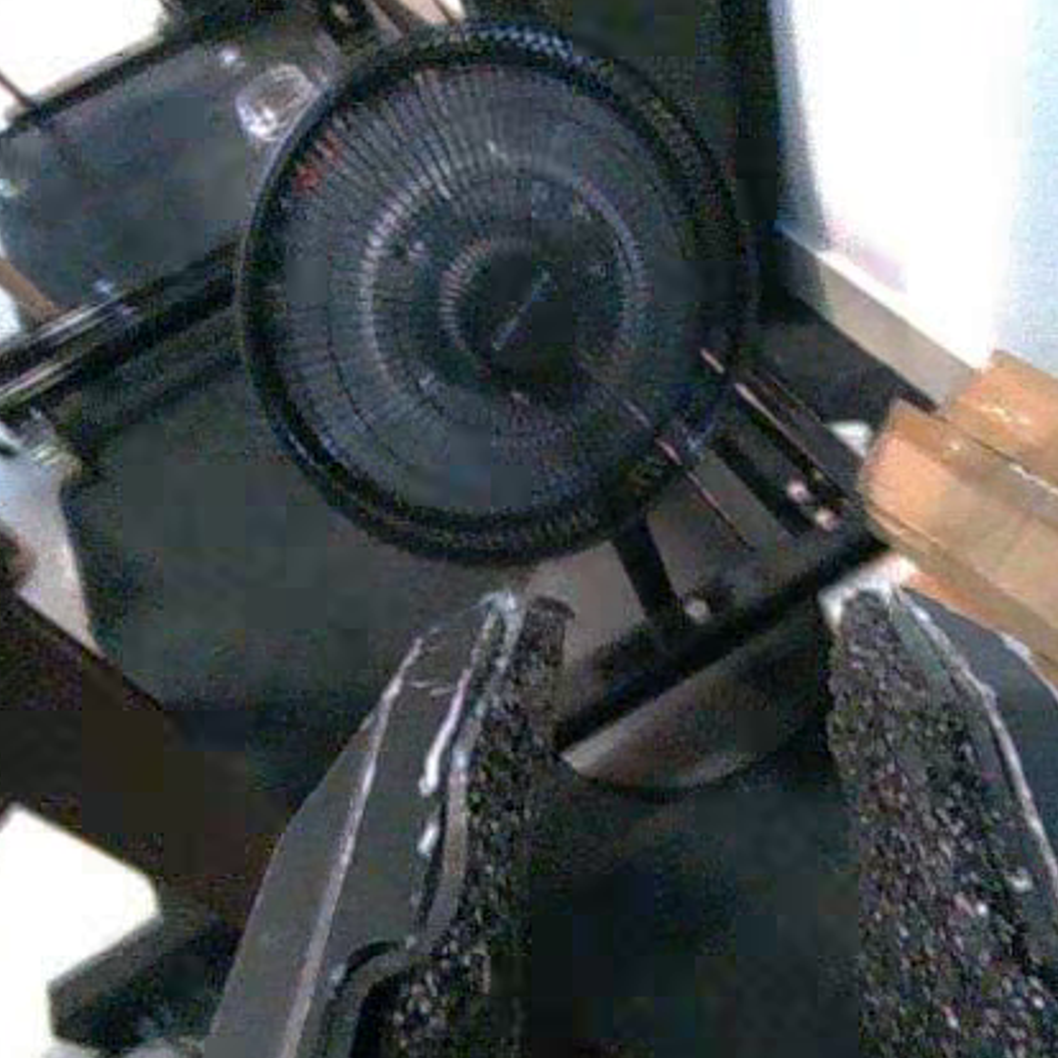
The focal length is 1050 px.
Q: What's the depth of the black round fan @ (x=497, y=287) in this frame?
A: About 64.8 centimetres.
Q: Any idea how wide the black round fan @ (x=497, y=287) is?
A: Around 32.0 centimetres across.
